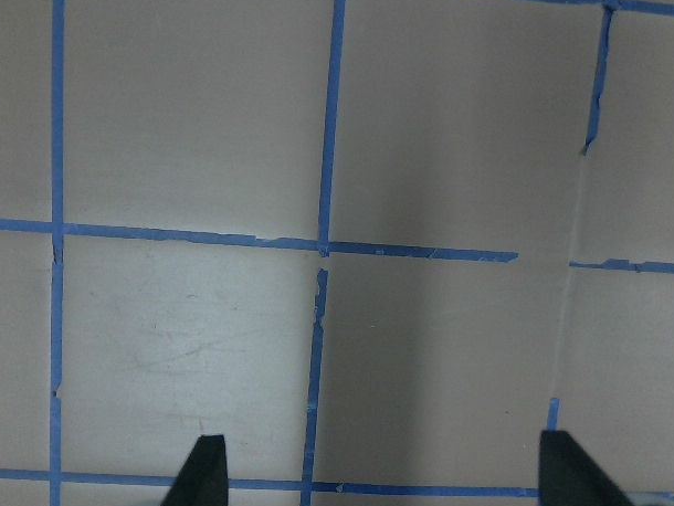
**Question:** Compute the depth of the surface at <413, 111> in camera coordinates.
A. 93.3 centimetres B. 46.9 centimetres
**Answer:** B

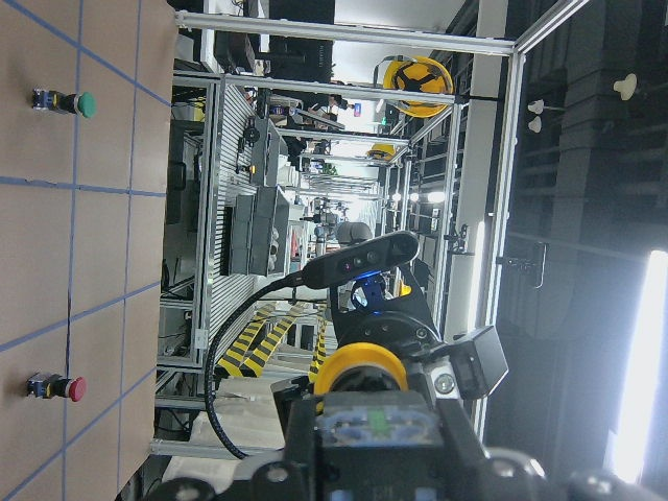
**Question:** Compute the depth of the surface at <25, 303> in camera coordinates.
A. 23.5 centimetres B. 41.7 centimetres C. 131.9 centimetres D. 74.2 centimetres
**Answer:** D

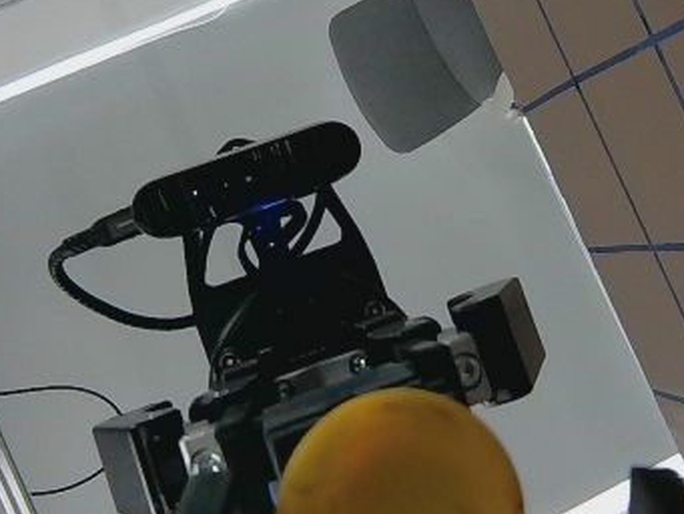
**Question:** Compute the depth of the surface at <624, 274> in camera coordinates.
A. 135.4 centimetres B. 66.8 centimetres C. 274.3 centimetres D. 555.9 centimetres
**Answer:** A

